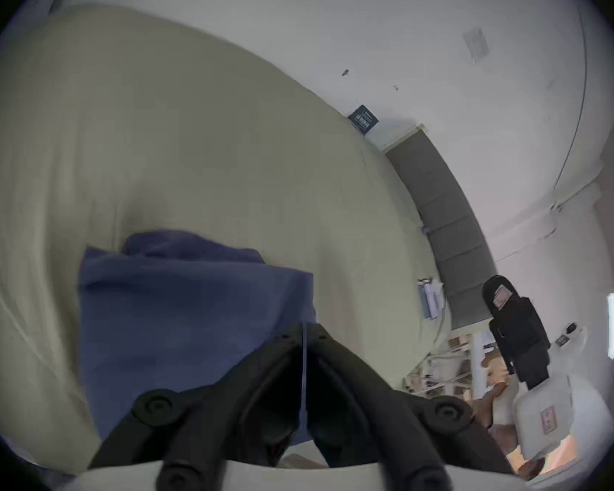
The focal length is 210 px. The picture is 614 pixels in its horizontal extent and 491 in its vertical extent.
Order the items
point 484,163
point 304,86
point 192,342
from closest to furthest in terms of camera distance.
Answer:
point 192,342 < point 304,86 < point 484,163

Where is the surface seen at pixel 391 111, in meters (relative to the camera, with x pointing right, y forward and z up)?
(0.507, 0.996, 0.795)

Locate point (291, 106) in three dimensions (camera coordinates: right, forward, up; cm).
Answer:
(-4.6, 53.1, 42.0)

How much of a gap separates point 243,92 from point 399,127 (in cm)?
111.2

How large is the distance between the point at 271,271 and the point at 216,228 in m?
0.08

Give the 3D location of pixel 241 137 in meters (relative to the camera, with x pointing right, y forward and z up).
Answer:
(-0.114, 0.317, 0.187)

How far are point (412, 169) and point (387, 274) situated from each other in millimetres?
839

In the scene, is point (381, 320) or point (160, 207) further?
point (381, 320)

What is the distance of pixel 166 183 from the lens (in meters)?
0.20

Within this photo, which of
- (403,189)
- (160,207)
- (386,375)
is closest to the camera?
(160,207)

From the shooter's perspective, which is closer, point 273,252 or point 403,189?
point 273,252

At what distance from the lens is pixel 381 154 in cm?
108.3

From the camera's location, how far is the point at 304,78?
0.78 m

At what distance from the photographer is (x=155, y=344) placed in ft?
0.41

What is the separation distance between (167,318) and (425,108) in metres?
1.50

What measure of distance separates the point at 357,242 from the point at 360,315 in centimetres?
16.3

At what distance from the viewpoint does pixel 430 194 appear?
0.94 metres

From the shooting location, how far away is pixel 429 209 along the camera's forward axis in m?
0.93

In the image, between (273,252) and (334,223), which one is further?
(334,223)

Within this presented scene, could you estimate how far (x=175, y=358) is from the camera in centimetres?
13.3

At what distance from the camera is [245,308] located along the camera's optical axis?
19.8cm

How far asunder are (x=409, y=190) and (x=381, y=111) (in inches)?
19.80

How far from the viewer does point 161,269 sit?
0.499ft
